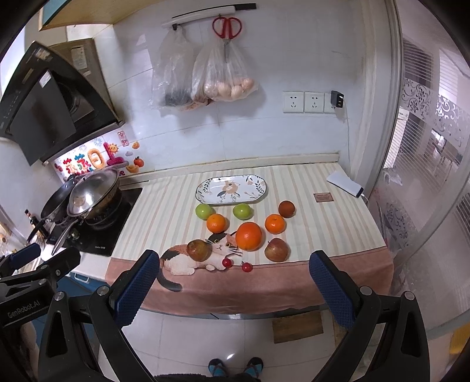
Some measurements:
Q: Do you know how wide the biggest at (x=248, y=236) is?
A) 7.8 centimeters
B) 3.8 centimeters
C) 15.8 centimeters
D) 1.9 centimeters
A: A
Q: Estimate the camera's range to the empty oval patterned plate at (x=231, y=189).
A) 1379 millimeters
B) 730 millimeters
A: B
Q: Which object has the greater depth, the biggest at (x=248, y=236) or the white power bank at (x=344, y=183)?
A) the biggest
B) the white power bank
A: B
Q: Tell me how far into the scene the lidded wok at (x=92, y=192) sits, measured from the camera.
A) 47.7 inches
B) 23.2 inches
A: B
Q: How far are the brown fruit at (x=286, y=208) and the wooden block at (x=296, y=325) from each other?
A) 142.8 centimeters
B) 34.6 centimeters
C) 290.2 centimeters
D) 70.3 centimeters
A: D
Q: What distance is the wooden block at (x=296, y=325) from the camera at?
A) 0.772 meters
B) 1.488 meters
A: A
